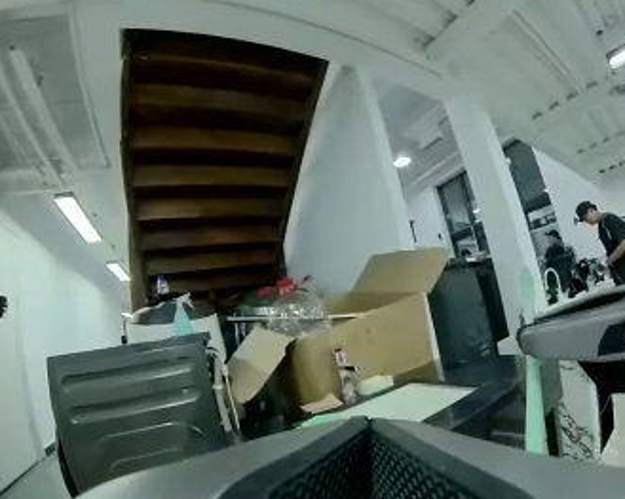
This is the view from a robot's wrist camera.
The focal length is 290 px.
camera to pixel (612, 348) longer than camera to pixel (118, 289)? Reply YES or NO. NO
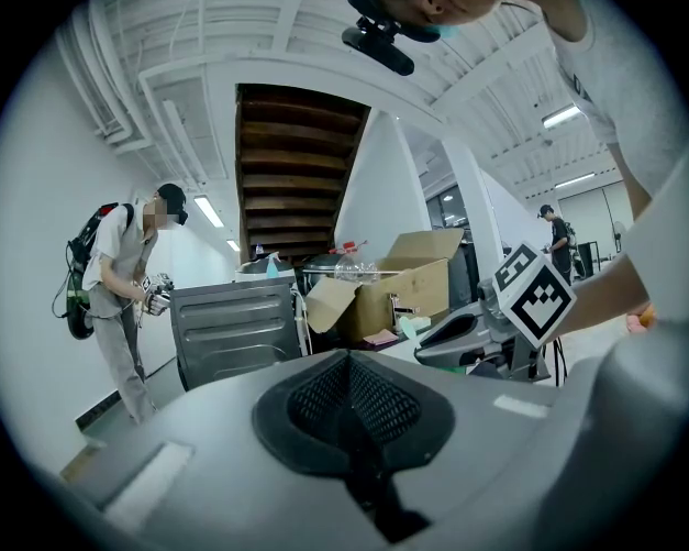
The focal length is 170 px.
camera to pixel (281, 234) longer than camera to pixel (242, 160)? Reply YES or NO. YES
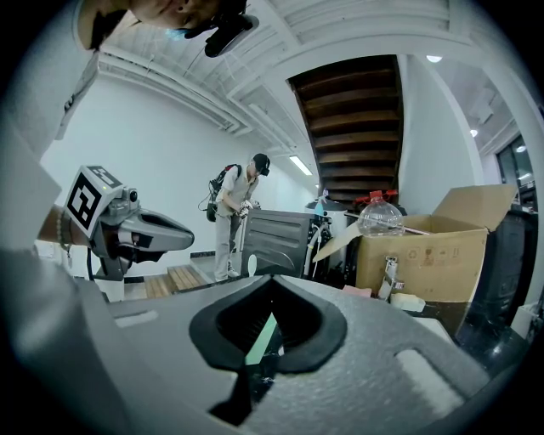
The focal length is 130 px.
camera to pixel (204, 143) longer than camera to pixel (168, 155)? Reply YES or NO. YES
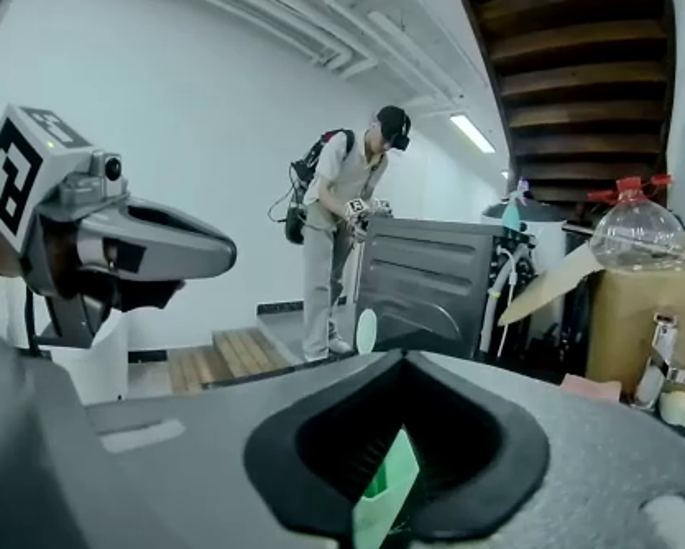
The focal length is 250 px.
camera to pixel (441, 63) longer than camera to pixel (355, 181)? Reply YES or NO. YES
